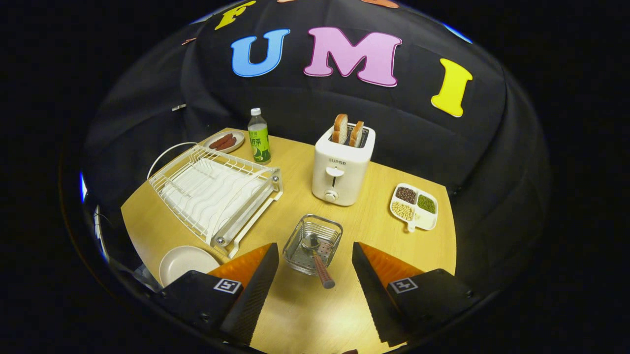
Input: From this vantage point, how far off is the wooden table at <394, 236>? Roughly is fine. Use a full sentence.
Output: The range from the camera to the wooden table at <394, 236> is 0.33 meters.
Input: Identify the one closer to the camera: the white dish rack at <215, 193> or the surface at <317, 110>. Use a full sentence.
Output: In the comparison between the white dish rack at <215, 193> and the surface at <317, 110>, the closer to the camera is the white dish rack at <215, 193>.
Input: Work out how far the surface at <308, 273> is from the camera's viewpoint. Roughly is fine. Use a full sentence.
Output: In camera coordinates, the surface at <308, 273> has a depth of 0.24 meters.
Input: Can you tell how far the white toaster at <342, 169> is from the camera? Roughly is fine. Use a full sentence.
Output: In camera coordinates, the white toaster at <342, 169> has a depth of 0.32 meters.
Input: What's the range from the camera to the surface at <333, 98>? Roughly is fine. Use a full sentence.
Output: The distance from the camera to the surface at <333, 98> comes out to 0.53 meters.
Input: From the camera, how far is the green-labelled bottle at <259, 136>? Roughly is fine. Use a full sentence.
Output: Seen from the camera, the green-labelled bottle at <259, 136> lies at a depth of 0.44 meters.
